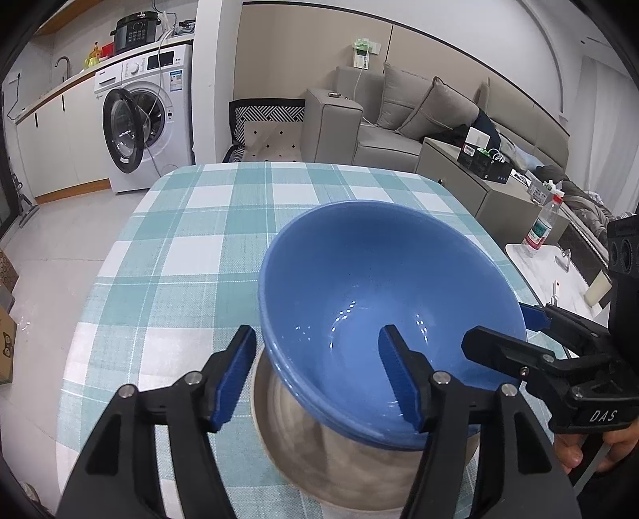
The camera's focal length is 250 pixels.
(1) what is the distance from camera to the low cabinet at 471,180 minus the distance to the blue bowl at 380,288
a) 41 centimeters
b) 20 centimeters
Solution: a
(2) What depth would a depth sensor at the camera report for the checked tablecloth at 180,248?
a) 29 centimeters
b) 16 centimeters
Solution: a
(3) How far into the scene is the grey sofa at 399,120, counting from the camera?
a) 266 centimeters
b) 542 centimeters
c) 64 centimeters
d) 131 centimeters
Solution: d
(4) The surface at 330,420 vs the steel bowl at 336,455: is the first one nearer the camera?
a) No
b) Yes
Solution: b
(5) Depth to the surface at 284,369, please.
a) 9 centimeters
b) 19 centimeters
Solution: a
